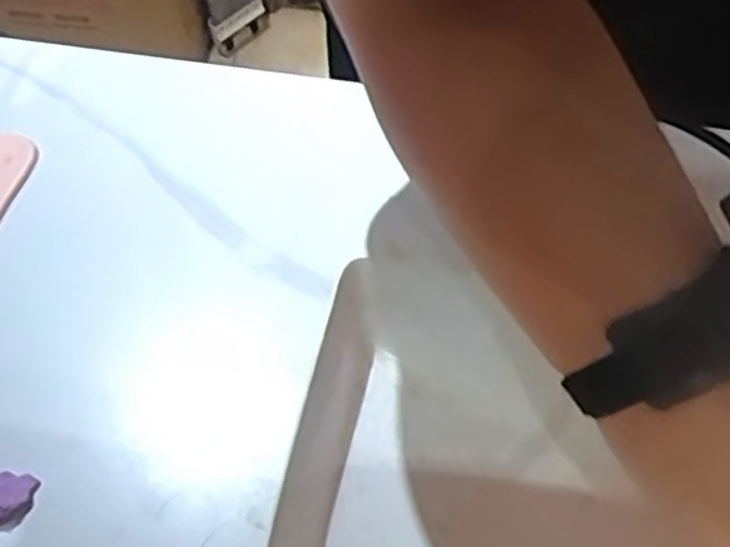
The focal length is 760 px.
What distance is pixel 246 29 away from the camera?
1.55m

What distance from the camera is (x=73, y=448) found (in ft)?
1.27

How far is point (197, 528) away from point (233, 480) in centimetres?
2.9

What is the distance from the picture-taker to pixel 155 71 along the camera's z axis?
0.52 m

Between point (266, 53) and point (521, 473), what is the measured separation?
1.29 metres

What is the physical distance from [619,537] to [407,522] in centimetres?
14.2

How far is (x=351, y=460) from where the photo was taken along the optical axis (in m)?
0.45

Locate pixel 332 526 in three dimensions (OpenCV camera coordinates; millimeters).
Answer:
(-19, 144, 432)

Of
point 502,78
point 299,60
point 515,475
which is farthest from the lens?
point 299,60

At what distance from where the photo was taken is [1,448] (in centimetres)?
38.4

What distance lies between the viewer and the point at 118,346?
0.44 meters

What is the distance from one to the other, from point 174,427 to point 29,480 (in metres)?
0.08

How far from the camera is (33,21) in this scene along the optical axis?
1359mm

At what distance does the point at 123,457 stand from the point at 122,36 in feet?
3.83

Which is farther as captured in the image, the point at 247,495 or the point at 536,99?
the point at 247,495

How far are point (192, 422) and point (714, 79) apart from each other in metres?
0.42

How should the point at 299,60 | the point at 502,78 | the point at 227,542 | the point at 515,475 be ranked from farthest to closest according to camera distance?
the point at 299,60, the point at 515,475, the point at 227,542, the point at 502,78

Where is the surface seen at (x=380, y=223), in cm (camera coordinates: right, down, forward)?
(0.8, -2.9, 44.5)

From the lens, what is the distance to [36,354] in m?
0.42

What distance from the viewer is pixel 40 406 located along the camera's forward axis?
1.325 ft

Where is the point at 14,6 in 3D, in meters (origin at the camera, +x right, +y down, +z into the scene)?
(-0.630, -0.479, 1.342)

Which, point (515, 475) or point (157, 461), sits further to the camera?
point (515, 475)

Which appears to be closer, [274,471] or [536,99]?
[536,99]
